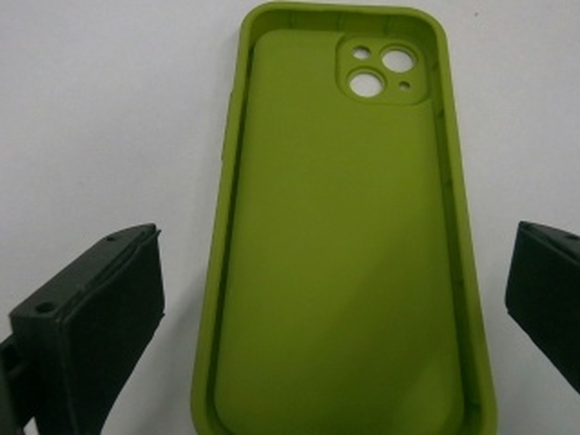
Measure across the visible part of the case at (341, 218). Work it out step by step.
True size ~ 7.7 cm
Edge pixels: (216, 218), (468, 218)
Apparent size = 468 - 216 = 252 px
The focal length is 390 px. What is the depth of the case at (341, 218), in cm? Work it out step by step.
Depth = focal length * true size / apparent size = 390 * 7.7 / 252 = 11.9 cm
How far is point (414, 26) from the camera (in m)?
0.15
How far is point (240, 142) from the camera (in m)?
0.14
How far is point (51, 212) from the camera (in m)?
0.13
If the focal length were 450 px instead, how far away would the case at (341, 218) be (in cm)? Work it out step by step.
Depth = focal length * true size / apparent size = 450 * 7.7 / 252 = 13.8 cm
